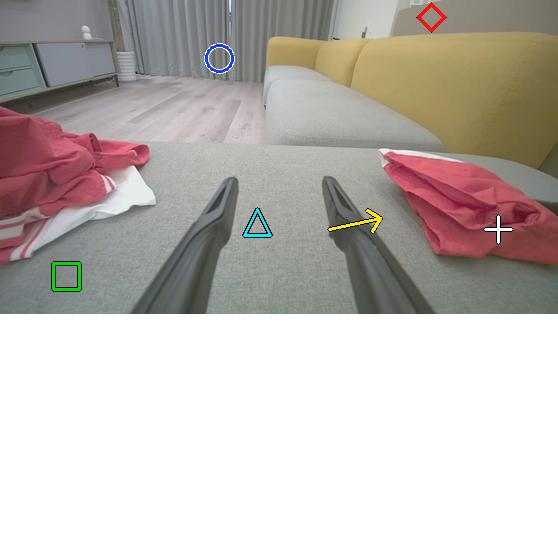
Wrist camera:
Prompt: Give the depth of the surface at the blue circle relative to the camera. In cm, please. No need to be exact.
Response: That's 329 centimetres.

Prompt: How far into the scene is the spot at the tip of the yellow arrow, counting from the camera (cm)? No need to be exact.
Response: Estimated at 25 centimetres.

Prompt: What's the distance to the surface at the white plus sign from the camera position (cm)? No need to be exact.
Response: Estimated at 19 centimetres.

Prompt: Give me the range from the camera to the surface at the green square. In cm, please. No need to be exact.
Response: Estimated at 16 centimetres.

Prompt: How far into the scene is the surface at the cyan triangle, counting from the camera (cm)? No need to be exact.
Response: Approximately 23 centimetres.

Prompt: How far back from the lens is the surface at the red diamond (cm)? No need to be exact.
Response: It's 121 centimetres away.

